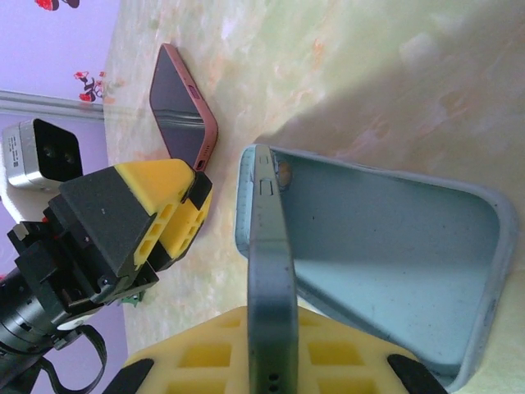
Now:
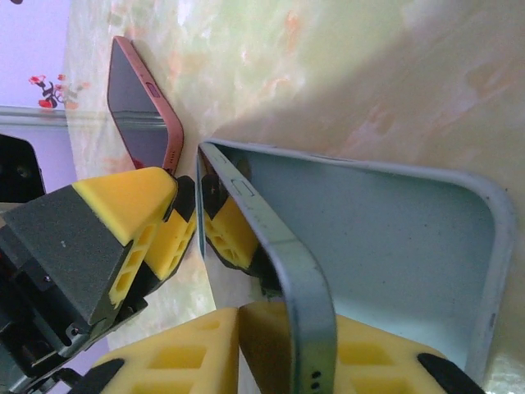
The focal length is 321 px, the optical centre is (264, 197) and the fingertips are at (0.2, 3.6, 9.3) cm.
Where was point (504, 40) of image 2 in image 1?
[466, 76]
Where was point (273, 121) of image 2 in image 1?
[296, 125]
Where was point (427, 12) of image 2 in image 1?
[418, 51]
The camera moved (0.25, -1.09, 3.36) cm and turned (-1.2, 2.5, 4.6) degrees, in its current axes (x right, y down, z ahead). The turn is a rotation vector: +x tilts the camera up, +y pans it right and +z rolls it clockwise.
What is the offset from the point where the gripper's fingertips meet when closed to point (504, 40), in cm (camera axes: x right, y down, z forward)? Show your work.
In image 1: (466, 76)
Lens distortion: small
Corrected for the turn = (466, 76) rotated by (1.2, -2.5, -4.6) degrees = (438, 56)
Shift in x = 438 − 504 = -66 px
Pixels from centre = 438 − 264 = 174 px
Depth = (focal length × move right − pixels from centre × move ahead) / shift = (321 × 0.25 − 174 × 3.36) / (-66) = (80.25 − 584.64) / (-66) = -504.39 / (-66) = 7.6 cm
Right of the camera = (x − centre x) × depth / focal length = (504 − 264) × 7.6 / 321 = 5.7 cm
Down from the camera = (y − centre y) × depth / focal length = (40 − 197) × 7.6 / 321 = -3.7 cm
Offset = (right, down, depth) − fingertips = (5.7, -3.7, 7.6) − (0.2, 3.6, 9.3) = (5.5, -7.3, -1.7) cm
Between the fingers? no
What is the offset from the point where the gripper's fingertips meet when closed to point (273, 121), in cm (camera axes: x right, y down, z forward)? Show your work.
In image 1: (296, 125)
Lens distortion: small
Corrected for the turn = (296, 125) rotated by (1.2, -2.5, -4.6) degrees = (276, 116)
Shift in y = 116 − 121 = -5 px, too small to triangulate
Estimated depth ≈ 14.5 cm
Right of the camera = (x − centre x) × depth / focal length = (273 − 264) × 14.5 / 321 = 0.4 cm
Down from the camera = (y − centre y) × depth / focal length = (121 − 197) × 14.5 / 321 = -3.4 cm
Offset = (right, down, depth) − fingertips = (0.4, -3.4, 14.5) − (0.2, 3.6, 9.3) = (0.2, -7.0, 5.2) cm
Between the fingers? no
